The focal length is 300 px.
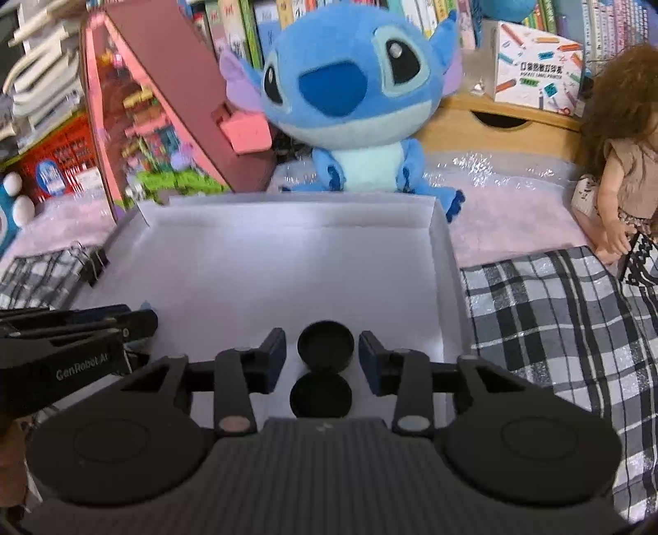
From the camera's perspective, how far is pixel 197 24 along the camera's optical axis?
0.808 ft

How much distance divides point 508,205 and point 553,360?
6.58 inches

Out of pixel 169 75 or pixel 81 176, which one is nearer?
pixel 169 75

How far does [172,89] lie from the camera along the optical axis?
0.646 ft

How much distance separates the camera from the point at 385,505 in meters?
0.035

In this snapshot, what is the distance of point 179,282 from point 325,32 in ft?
0.707

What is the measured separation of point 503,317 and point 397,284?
0.258ft

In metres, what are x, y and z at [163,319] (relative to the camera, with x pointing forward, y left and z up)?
(0.204, 0.120, -0.043)

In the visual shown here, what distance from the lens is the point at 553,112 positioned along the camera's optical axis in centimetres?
24.8

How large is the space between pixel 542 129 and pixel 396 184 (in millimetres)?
208

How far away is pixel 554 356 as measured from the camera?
0.473 ft

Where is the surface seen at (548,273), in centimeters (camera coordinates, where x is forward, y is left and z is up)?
(18.8, -17.0, -0.9)

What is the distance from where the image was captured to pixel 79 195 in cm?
36.5

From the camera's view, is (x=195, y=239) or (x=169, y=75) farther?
(x=195, y=239)

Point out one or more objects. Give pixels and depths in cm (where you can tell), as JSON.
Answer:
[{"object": "blue plush toy", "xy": [354, 103], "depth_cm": 18.1}, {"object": "doll", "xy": [625, 165]}]

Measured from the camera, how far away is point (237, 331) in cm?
19.4

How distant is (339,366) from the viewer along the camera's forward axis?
6.47 inches

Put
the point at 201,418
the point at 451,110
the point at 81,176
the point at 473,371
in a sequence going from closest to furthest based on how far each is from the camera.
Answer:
the point at 473,371 → the point at 201,418 → the point at 451,110 → the point at 81,176
